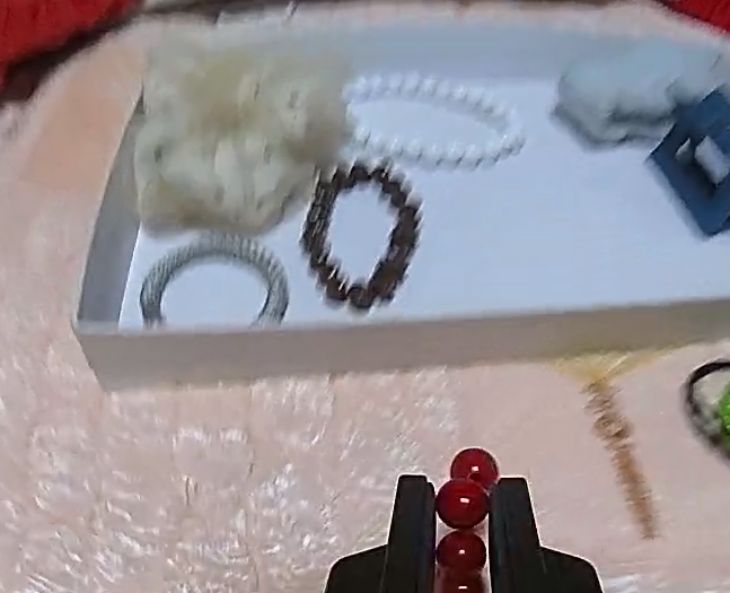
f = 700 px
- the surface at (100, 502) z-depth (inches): 8
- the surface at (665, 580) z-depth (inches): 7
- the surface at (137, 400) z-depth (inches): 9
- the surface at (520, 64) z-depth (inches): 15
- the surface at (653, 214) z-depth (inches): 12
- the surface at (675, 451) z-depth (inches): 8
